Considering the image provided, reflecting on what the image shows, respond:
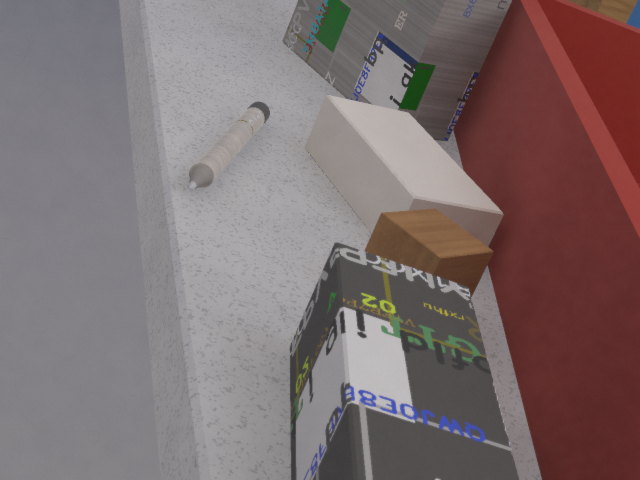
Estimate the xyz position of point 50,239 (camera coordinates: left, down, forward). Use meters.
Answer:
(0.380, -0.001, 1.960)

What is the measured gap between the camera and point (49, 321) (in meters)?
1.767

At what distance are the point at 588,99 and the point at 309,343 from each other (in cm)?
18.7

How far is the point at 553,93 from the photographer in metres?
0.545

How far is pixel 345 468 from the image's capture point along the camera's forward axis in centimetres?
31.6

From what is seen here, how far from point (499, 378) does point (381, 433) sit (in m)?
0.148

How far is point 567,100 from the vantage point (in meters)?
0.524

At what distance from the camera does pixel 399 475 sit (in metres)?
0.313

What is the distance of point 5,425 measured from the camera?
1.542 m

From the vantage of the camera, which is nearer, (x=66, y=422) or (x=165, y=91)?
(x=165, y=91)

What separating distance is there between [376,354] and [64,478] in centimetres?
119.7

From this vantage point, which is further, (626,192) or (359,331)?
(626,192)

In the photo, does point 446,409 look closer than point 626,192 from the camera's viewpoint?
Yes

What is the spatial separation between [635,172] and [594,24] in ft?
0.274

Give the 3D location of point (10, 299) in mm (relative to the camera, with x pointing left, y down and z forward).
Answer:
(396, 76, 1779)

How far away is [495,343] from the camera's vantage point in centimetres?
49.1

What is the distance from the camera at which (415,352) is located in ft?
1.213
